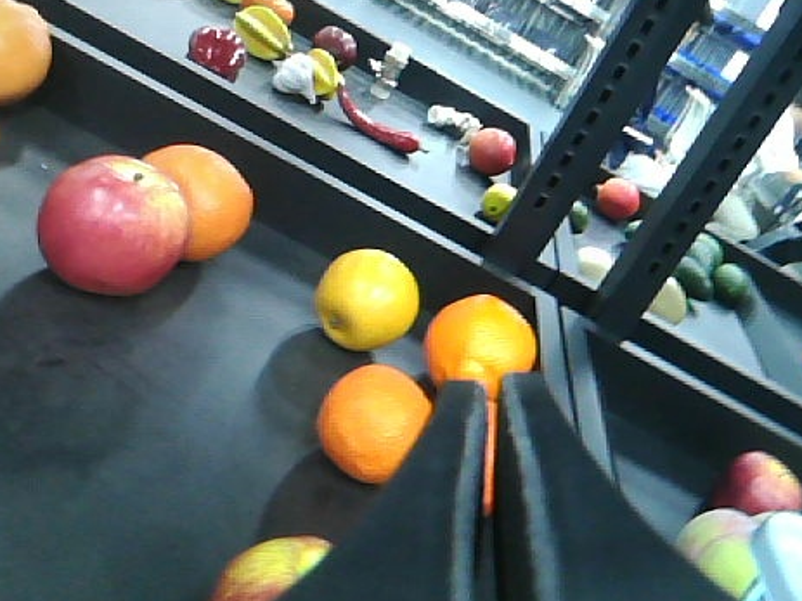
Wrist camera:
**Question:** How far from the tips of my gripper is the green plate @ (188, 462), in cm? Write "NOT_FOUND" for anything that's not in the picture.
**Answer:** NOT_FOUND

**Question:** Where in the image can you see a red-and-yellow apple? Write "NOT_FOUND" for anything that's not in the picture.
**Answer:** (262, 579)

